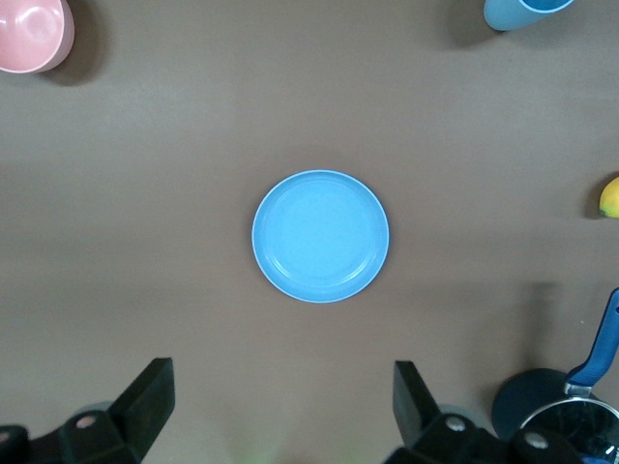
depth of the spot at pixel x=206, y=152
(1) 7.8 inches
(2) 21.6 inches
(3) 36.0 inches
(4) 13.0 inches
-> (2)
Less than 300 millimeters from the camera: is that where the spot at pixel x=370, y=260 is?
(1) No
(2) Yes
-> (1)
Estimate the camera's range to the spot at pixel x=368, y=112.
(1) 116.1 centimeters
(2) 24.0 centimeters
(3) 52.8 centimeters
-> (3)
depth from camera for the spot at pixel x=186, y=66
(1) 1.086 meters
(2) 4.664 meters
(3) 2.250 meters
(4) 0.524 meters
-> (4)
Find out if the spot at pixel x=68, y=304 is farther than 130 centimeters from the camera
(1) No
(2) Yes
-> (1)
